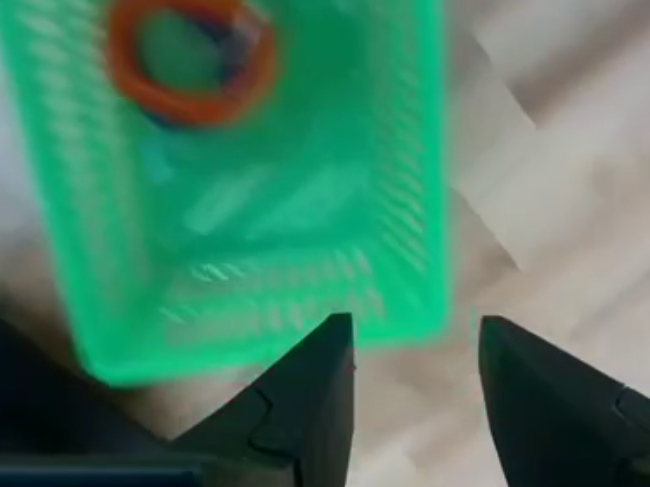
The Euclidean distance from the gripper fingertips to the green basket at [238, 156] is 4.9 inches.
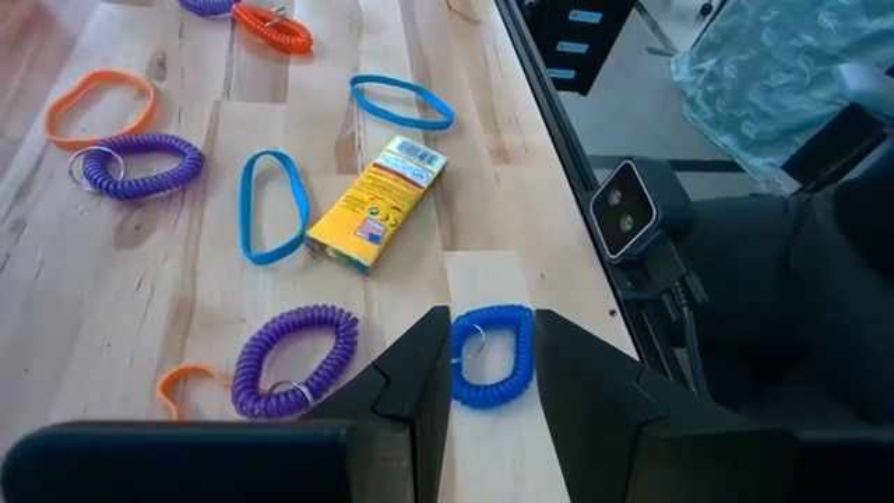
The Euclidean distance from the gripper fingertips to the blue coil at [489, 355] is 4.5 inches.
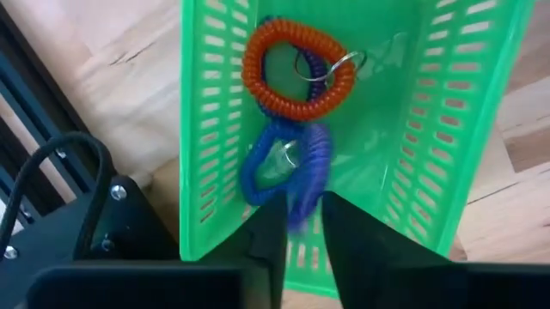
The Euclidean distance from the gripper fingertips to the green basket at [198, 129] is 2.1 inches.
